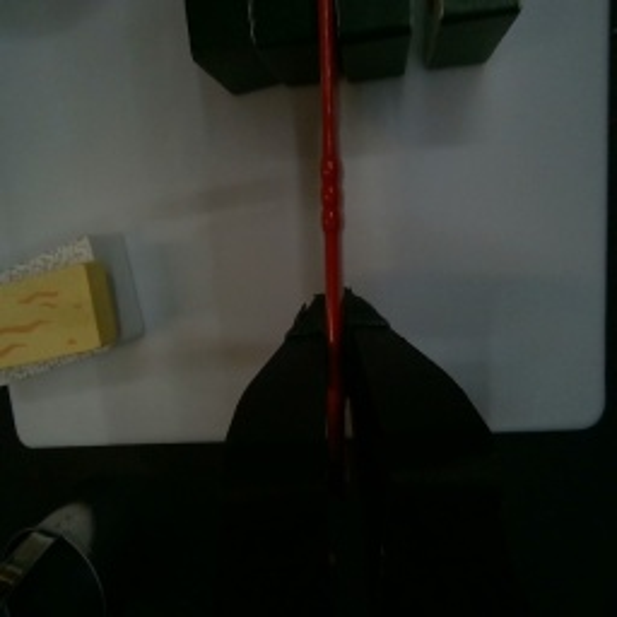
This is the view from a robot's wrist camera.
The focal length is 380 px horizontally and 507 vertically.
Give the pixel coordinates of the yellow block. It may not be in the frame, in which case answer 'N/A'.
x=56, y=316
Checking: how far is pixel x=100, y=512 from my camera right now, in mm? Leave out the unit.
165
